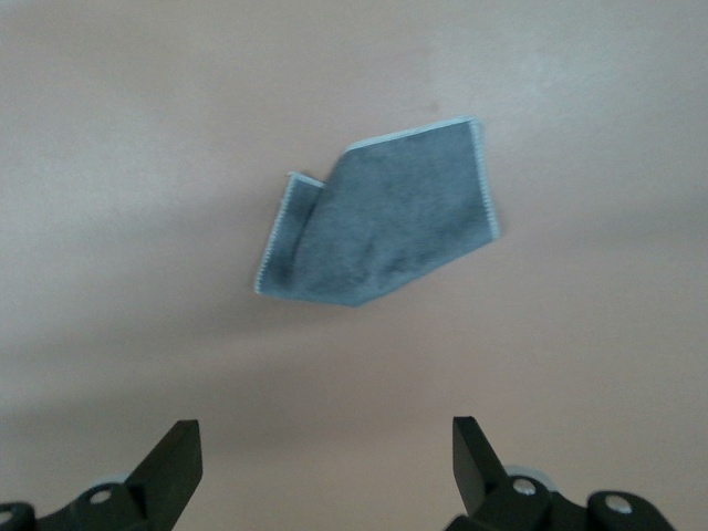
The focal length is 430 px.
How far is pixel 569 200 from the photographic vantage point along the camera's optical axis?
38.8cm

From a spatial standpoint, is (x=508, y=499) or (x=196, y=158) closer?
(x=508, y=499)

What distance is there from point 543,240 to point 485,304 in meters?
0.082

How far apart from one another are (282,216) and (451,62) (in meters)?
0.203

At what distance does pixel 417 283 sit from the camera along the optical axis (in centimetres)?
42.1

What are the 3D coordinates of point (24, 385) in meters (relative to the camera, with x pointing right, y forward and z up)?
(-0.378, 0.484, -0.135)

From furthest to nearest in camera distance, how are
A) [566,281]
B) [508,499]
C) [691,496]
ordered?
[691,496], [566,281], [508,499]

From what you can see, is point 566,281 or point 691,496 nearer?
point 566,281

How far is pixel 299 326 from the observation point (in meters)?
0.443

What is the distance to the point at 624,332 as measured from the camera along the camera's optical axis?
414 mm

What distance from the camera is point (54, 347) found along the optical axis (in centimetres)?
47.0

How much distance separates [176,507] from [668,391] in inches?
18.72

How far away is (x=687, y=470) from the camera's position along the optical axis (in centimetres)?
44.5

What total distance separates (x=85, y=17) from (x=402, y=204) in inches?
13.09

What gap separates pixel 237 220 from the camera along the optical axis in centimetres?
42.0

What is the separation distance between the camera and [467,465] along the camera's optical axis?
0.419 ft

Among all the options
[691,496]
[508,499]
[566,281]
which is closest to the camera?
[508,499]

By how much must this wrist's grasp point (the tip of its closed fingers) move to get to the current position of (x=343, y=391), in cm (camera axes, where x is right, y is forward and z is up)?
(-0.3, 29.3, -7.2)

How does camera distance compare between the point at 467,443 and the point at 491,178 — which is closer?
the point at 467,443

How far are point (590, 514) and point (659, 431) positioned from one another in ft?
1.454

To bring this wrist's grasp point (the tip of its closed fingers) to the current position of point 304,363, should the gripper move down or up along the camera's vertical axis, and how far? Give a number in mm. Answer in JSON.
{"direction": "down", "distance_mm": 42}

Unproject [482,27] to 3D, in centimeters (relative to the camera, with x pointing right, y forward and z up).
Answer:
(10.7, 35.8, 20.3)

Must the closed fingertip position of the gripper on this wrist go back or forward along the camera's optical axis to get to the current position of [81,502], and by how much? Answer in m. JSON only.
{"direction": "back", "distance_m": 0.063}

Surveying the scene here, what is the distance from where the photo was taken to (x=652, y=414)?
433mm

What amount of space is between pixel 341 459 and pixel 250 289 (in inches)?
8.55

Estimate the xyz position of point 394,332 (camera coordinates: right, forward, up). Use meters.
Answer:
(0.038, 0.436, -0.066)

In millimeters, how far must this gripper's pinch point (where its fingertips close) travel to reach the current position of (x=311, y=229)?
249
